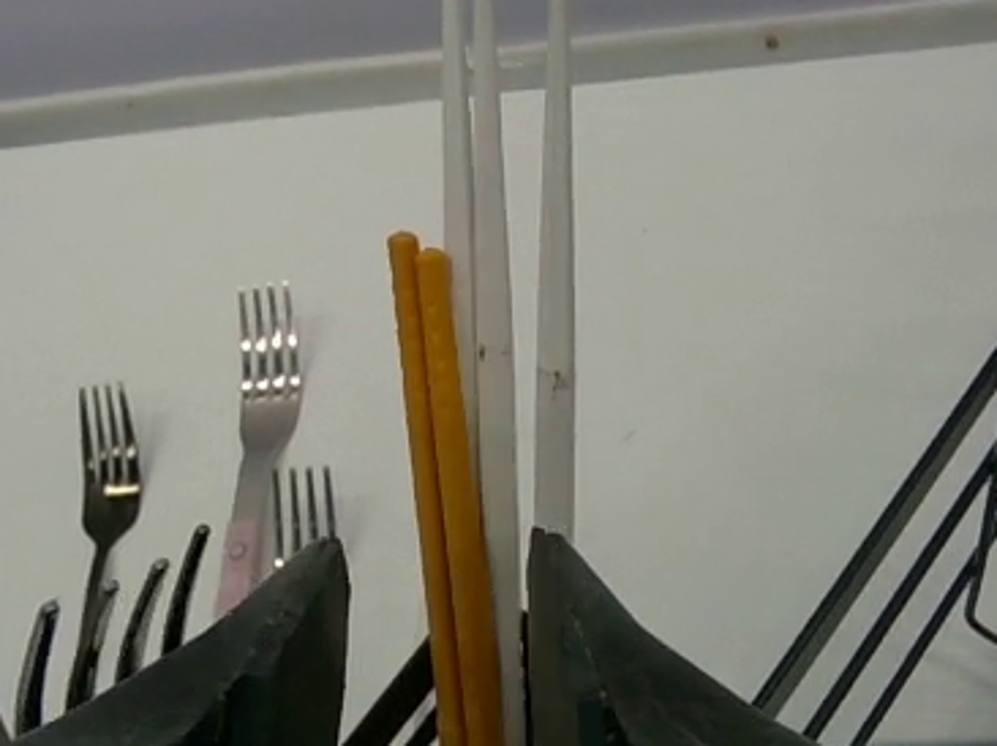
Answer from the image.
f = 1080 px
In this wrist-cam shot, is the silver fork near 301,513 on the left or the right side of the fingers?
left

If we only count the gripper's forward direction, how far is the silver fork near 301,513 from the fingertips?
148mm

